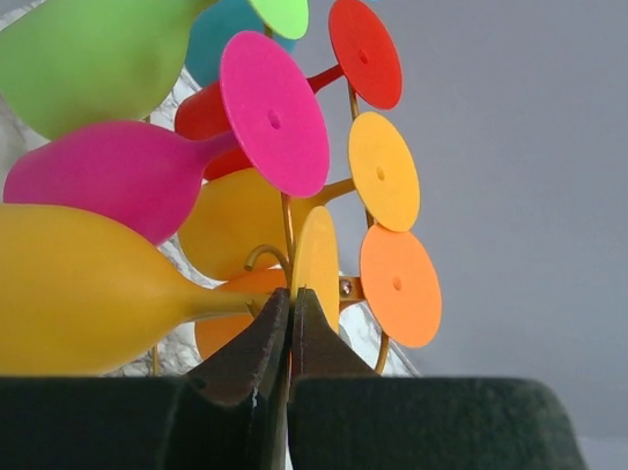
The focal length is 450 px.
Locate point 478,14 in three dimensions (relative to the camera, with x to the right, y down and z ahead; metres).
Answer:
(0.167, -0.225, 0.460)

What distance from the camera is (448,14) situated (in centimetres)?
47.1

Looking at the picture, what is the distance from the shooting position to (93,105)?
0.303 m

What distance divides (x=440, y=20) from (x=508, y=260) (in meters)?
0.360

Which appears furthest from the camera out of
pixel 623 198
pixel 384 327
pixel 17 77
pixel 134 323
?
pixel 623 198

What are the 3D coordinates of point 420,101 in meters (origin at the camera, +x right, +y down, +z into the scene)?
(0.128, -0.162, 0.546)

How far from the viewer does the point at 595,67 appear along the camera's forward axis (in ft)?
1.473

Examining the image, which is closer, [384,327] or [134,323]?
[134,323]

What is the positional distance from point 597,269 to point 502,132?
25.4 cm

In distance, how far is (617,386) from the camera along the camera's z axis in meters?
0.773

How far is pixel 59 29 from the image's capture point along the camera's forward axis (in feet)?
0.927

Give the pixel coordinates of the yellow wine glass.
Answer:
(58,292)

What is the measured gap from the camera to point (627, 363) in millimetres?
725

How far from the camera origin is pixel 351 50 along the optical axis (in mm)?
286

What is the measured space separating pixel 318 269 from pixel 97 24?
0.223m

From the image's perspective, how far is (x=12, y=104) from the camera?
1.037 ft

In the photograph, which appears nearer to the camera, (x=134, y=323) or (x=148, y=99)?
(x=134, y=323)

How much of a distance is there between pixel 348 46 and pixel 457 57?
262mm
